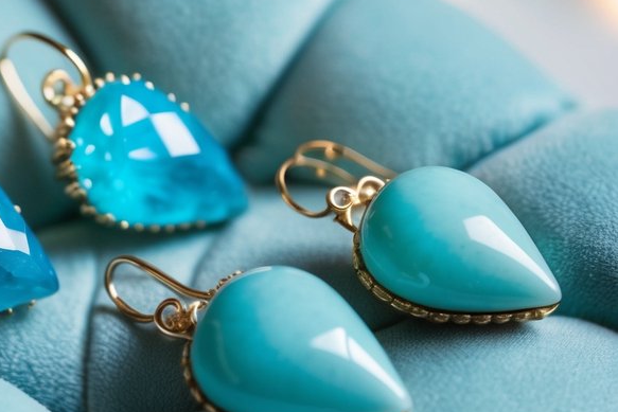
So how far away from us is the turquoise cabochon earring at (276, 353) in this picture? 23.7 cm
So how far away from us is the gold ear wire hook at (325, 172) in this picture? 27.7 cm
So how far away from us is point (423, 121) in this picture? 27.8 cm
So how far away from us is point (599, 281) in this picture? 25.7 cm
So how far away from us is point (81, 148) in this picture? 27.3 cm
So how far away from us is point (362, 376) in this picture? 23.7 cm
